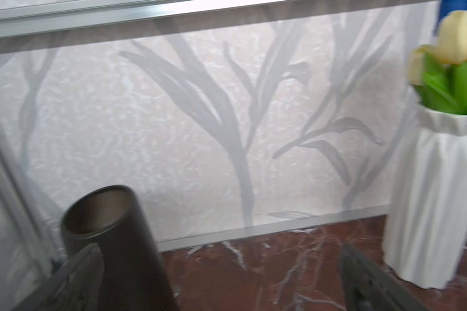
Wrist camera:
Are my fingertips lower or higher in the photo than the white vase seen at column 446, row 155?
The fingertips are lower in the photo.
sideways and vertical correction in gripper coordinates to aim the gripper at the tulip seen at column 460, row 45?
Aligning the claw with the tulip seen at column 460, row 45 in the gripper's own frame takes 22.2 cm to the right and 4.9 cm up.
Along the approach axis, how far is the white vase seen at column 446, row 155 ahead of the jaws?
Roughly 15.6 cm.
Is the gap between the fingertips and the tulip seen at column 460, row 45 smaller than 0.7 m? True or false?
true
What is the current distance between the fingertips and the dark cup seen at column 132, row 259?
Estimated at 16.9 cm.
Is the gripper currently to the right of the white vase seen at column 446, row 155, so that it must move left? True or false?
false
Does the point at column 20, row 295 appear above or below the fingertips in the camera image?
The point at column 20, row 295 appears below the fingertips in the camera image.
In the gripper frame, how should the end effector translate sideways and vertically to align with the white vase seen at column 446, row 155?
It's 25.5 cm to the right and 6.2 cm down.
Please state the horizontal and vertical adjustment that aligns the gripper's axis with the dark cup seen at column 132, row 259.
To line the gripper up with the dark cup seen at column 132, row 259 in its own frame, it should move 8.0 cm to the left and 12.1 cm down.
